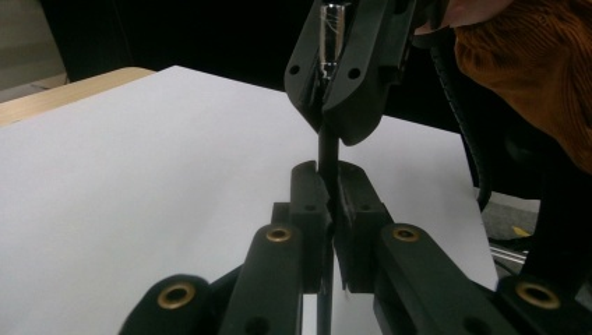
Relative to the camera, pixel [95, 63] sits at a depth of one hundred eighteen centimetres.
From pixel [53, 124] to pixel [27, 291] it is twenty-two centimetres.
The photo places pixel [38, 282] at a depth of nineteen centimetres.
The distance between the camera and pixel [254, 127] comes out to thirty-nine centimetres.
